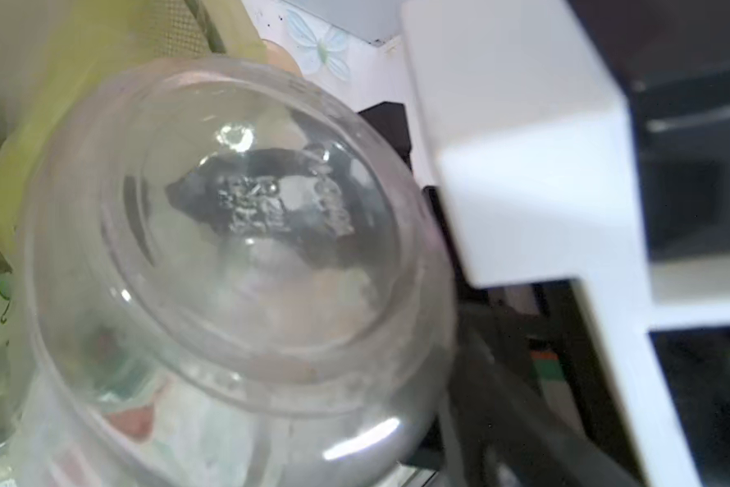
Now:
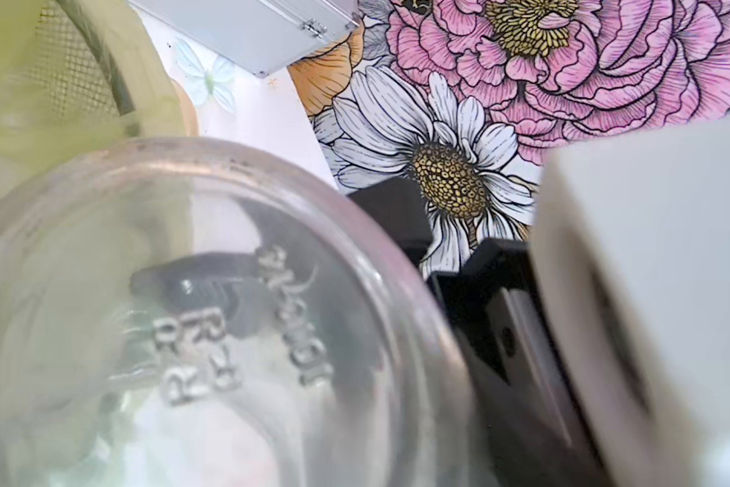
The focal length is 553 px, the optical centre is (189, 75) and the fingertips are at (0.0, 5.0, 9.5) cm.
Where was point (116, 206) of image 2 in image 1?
[197, 102]
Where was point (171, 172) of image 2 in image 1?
[238, 84]
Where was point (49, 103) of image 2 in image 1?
[159, 56]
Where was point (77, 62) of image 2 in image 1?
[179, 20]
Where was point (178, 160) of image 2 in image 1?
[243, 76]
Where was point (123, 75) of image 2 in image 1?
[216, 28]
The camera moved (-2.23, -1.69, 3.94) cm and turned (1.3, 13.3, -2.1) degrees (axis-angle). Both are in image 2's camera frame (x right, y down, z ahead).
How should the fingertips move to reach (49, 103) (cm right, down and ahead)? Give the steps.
Same point in image 1: (159, 56)
Lens distortion: small, but non-square pixels can throw off triangulation
Estimated depth ≈ 25.6 cm
Right of the camera = (x - centre x) × depth / focal length = (49 - 189) × 25.6 / 553 = -6.5 cm
Down from the camera = (y - centre y) × depth / focal length = (103 - 75) × 25.6 / 553 = 1.3 cm
From the fingertips = (right, down, depth) - fingertips = (-6.5, 1.3, 25.6) - (0.0, 5.0, 9.5) = (-6.5, -3.7, 16.1) cm
Between the fingers? no
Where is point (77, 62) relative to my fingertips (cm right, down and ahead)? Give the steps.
Same point in image 1: (179, 20)
Lens distortion: small, but non-square pixels can throw off triangulation
Estimated depth ≈ 24.8 cm
Right of the camera = (x - centre x) × depth / focal length = (77 - 189) × 24.8 / 553 = -5.0 cm
Down from the camera = (y - centre y) × depth / focal length = (62 - 75) × 24.8 / 553 = -0.6 cm
From the fingertips = (right, down, depth) - fingertips = (-5.0, -0.6, 24.8) - (0.0, 5.0, 9.5) = (-5.0, -5.6, 15.3) cm
Between the fingers? no
